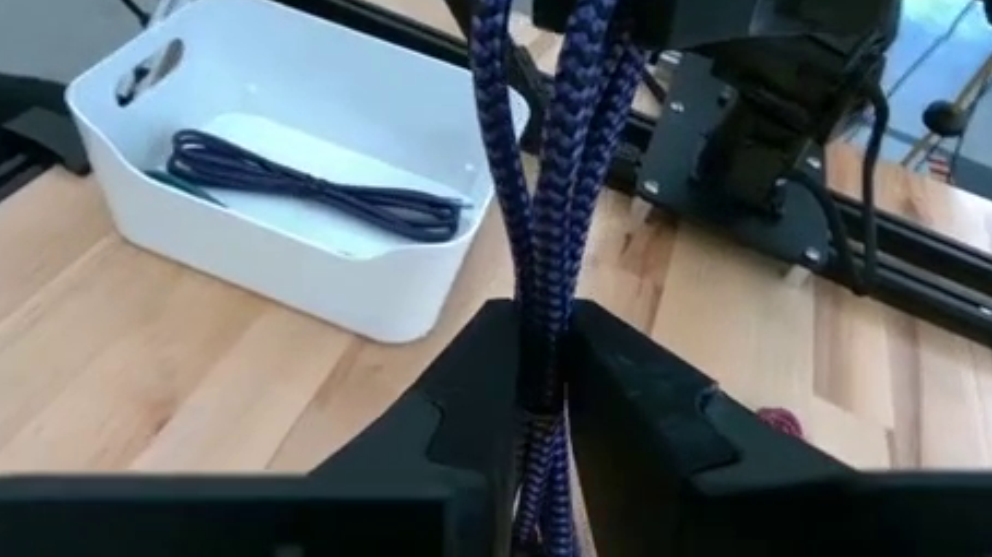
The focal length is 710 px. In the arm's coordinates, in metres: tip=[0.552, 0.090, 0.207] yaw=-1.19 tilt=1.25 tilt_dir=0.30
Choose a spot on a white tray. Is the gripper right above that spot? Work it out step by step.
White tray: pixel (313, 92)
Going straight down, the gripper lands at: (548, 324)
Error right in the picture ~ -0.079 m
Error up in the picture ~ 0.299 m
Picture right, in the arm's axes = (cos(yaw), sin(yaw)) = (cos(-1.19), sin(-1.19)) = (0.372, -0.928)
Picture up, in the arm's axes = (-sin(yaw), cos(yaw)) = (0.928, 0.372)
Move = error right * picture right + error up * picture up = -0.079 * (0.372, -0.928) + 0.299 * (0.928, 0.372) = (0.248, 0.185) m
New position = tip + move = (0.552, 0.090) + (0.248, 0.185) = (0.800, 0.275) m
Distance to move = sqrt(0.248**2 + 0.185**2) = 0.309 m
Lined up (within 0.02 m)? 0.309 >= 0.02, so no
